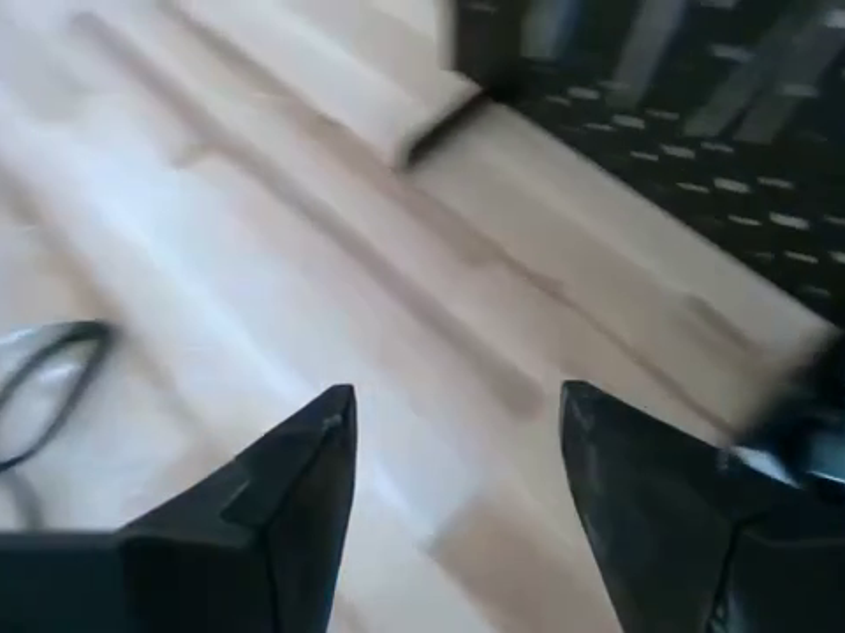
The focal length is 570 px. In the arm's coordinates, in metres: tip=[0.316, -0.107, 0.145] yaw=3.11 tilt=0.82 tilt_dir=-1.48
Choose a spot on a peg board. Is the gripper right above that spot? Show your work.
Peg board: at (757, 125)
Going straight down, the gripper lands at: (469, 509)
Offset right in the image ≈ 0.112 m
Offset up in the image ≈ 0.123 m
Image right, in the arm's axes = (cos(yaw), sin(yaw)) = (cos(3.11), sin(3.11)) = (-1.000, 0.032)
Image up, in the arm's axes = (-sin(yaw), cos(yaw)) = (-0.032, -1.000)
Move = offset right × image right + offset up × image up = 0.112 × (-1.000, 0.032) + 0.123 × (-0.032, -1.000) = (-0.116, -0.119) m
Target = tip + move = (0.316, -0.107) + (-0.116, -0.119) = (0.200, -0.226) m
Length of the move = √((-0.116)² + (-0.119)²) = 0.166 m
Lined up (within 0.02 m)? 0.166 ≥ 0.02, so no
